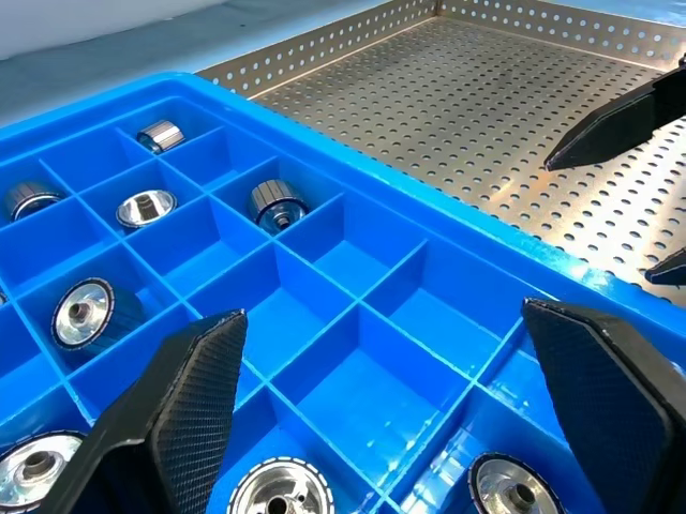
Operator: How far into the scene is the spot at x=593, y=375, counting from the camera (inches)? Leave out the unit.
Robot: 3.0
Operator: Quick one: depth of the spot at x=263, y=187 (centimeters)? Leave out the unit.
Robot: 24.1
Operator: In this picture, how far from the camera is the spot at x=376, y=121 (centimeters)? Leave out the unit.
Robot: 37.8
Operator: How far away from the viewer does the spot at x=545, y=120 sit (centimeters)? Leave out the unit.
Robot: 37.6
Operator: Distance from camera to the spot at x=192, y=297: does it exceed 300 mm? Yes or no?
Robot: No.
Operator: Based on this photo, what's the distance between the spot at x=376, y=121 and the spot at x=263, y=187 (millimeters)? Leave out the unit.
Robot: 178
